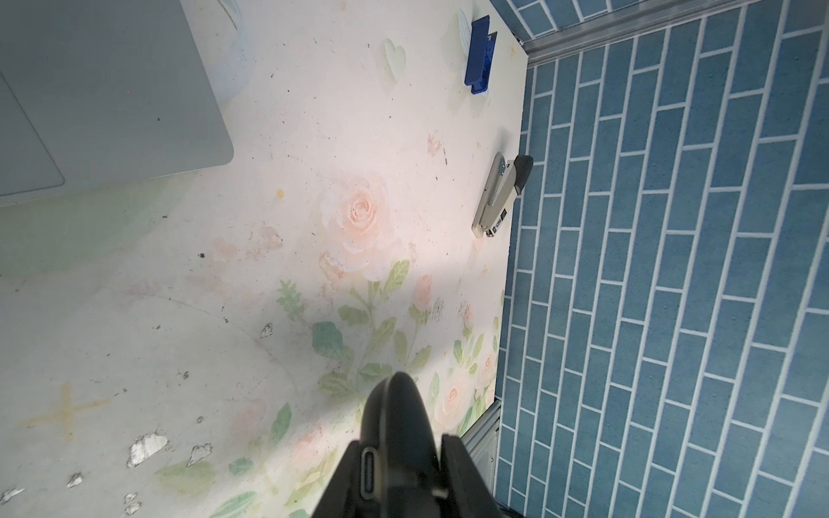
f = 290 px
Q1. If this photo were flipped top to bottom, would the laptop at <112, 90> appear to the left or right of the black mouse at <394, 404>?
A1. left

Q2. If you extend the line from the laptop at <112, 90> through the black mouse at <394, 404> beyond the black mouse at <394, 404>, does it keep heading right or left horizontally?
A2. right

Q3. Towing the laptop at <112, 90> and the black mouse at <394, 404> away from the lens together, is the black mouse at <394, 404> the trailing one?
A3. yes

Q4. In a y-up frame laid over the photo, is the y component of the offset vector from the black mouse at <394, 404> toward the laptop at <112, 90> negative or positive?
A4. positive

